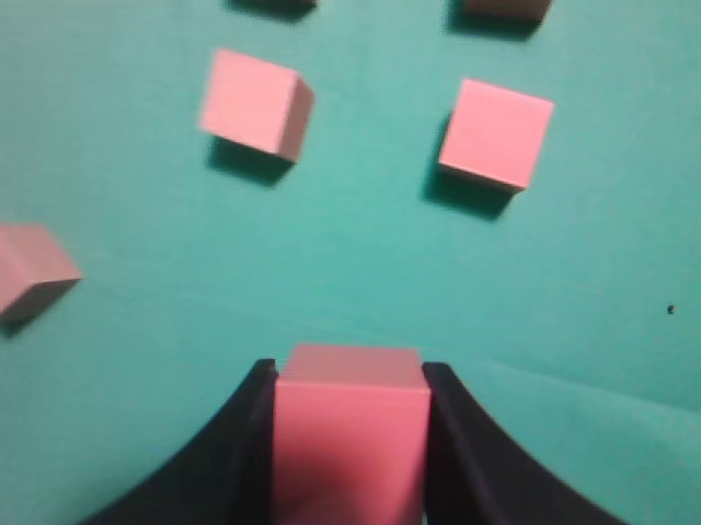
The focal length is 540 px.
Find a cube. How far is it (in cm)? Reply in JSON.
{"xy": [352, 404], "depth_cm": 10.2}
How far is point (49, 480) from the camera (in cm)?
24.9
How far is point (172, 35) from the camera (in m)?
0.228
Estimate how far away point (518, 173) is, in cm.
18.2
